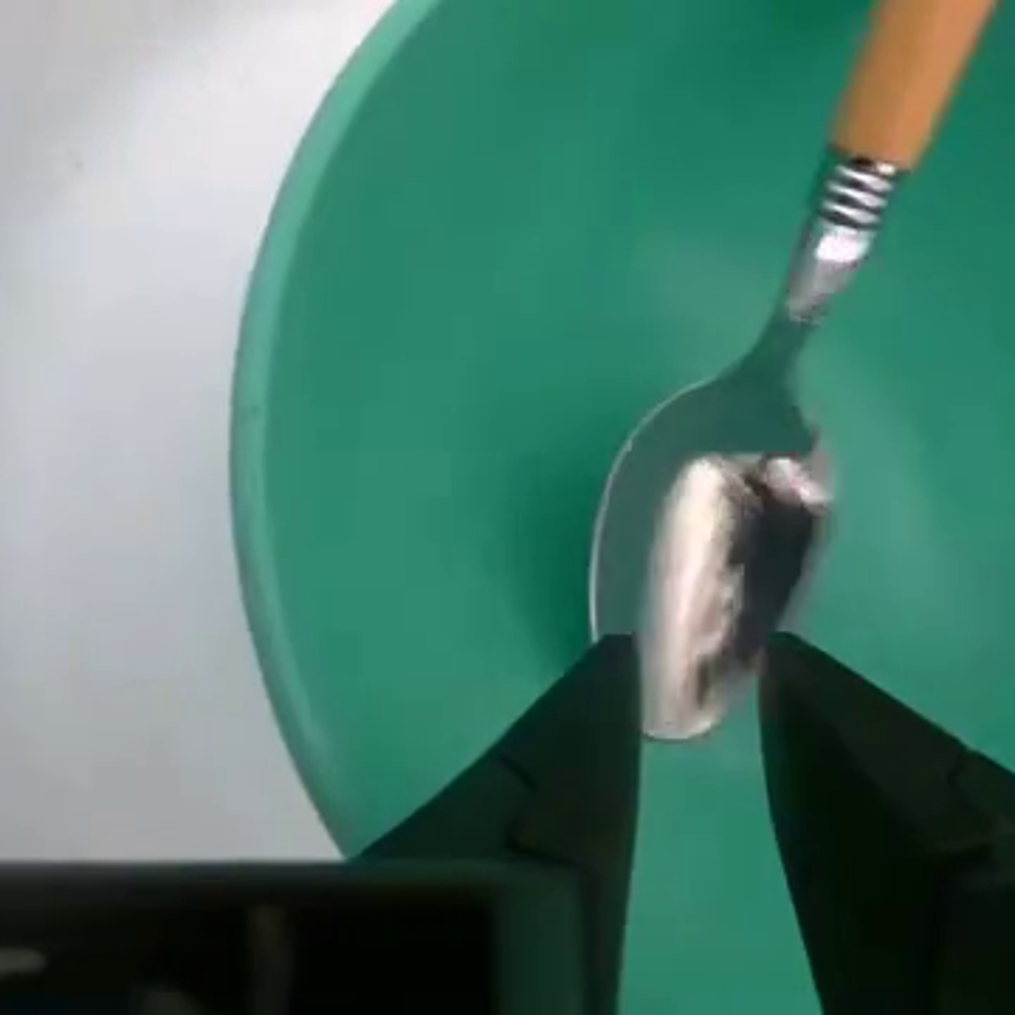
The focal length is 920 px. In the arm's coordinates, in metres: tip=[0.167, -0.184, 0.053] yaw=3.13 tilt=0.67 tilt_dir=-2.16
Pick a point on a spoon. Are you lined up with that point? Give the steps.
Spoon: pixel (723, 565)
Where the gripper would land, going straight down: (697, 669)
Offset right in the image ≈ 0.002 m
Offset up in the image ≈ 0.012 m
Image right, in the arm's axes = (cos(yaw), sin(yaw)) = (cos(3.13), sin(3.13)) = (-1.000, 0.012)
Image up, in the arm's axes = (-sin(yaw), cos(yaw)) = (-0.012, -1.000)
Move = offset right * image right + offset up * image up = 0.002 * (-1.000, 0.012) + 0.012 * (-0.012, -1.000) = (-0.002, -0.012) m
Target = tip + move = (0.167, -0.184) + (-0.002, -0.012) = (0.165, -0.196) m
Distance to move = sqrt((-0.002)^2 + (-0.012)^2) = 0.012 m
Lined up (within 0.02 m)? 0.012 < 0.02, so yes
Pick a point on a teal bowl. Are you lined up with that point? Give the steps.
Teal bowl: pixel (435, 367)
Where the gripper would land, going straight down: (697, 669)
Offset right in the image ≈ -0.030 m
Offset up in the image ≈ 0.040 m
Image right, in the arm's axes = (cos(yaw), sin(yaw)) = (cos(3.13), sin(3.13)) = (-1.000, 0.012)
Image up, in the arm's axes = (-sin(yaw), cos(yaw)) = (-0.012, -1.000)
Move = offset right * image right + offset up * image up = -0.030 * (-1.000, 0.012) + 0.040 * (-0.012, -1.000) = (0.030, -0.040) m
Target = tip + move = (0.167, -0.184) + (0.030, -0.040) = (0.197, -0.224) m
Distance to move = sqrt(0.030^2 + (-0.040)^2) = 0.050 m
Lined up (within 0.02 m)? 0.050 >= 0.02, so no
